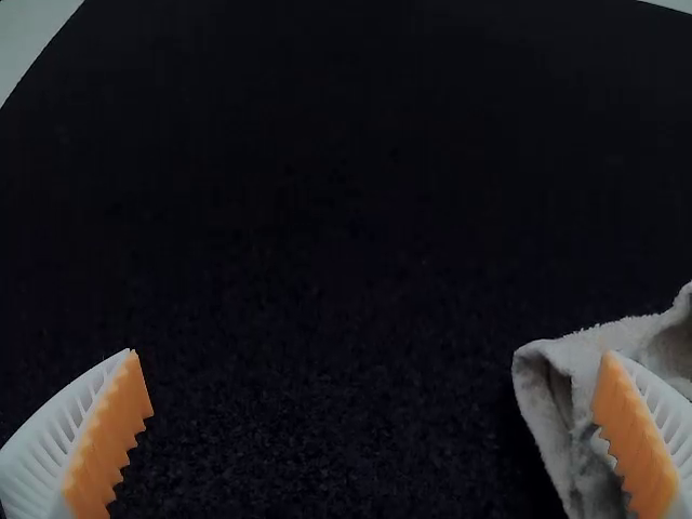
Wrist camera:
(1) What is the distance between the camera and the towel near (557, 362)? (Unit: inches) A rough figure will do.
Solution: The z-distance from the camera to the towel near (557, 362) is 7 in.
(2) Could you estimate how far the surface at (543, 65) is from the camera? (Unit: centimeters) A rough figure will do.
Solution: From the viewpoint of this photo, the surface at (543, 65) is 41 cm away.
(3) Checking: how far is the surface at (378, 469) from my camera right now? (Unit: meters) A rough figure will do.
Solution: From where the picture was taken, the surface at (378, 469) is about 0.18 m away.
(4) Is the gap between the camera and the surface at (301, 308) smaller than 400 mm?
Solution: yes
